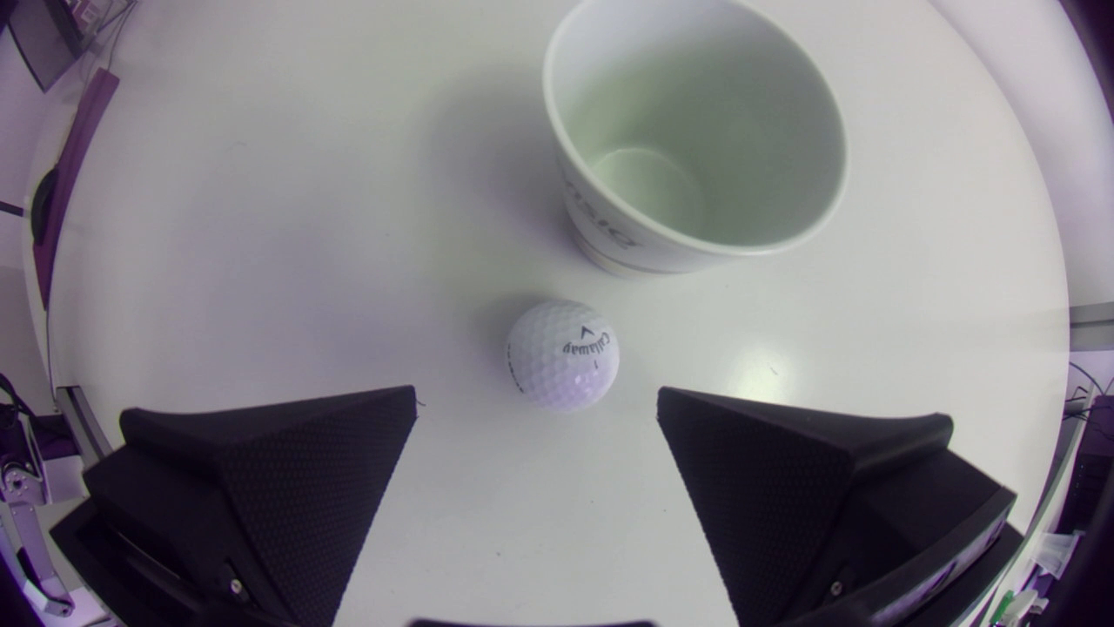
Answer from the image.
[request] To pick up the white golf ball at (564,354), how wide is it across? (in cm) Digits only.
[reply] 4.0
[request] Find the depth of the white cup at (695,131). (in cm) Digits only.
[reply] 14.2
